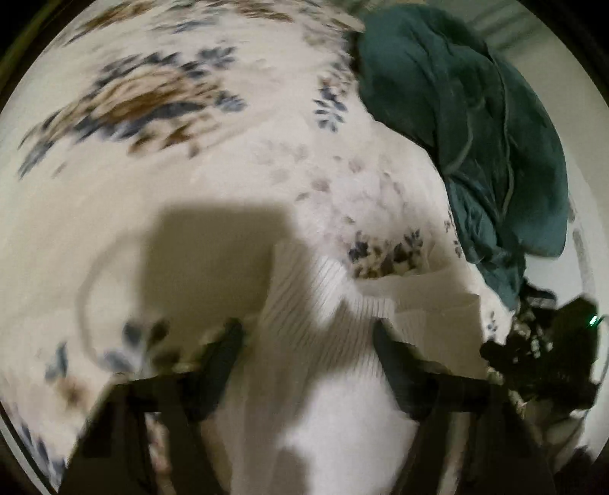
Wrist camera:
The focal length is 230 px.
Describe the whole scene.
A pale, ribbed piece of cloth lies on a cream surface with a blue and brown floral print, between the two dark fingers of a gripper. A bunched-up dark green fabric item sits at the upper right, with some dark objects below it near the right edge. Shadows fall across the cloth and the printed surface.
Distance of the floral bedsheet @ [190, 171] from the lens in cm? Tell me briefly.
The depth is 16 centimetres.
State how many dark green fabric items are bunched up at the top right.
One
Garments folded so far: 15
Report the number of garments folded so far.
15 garments
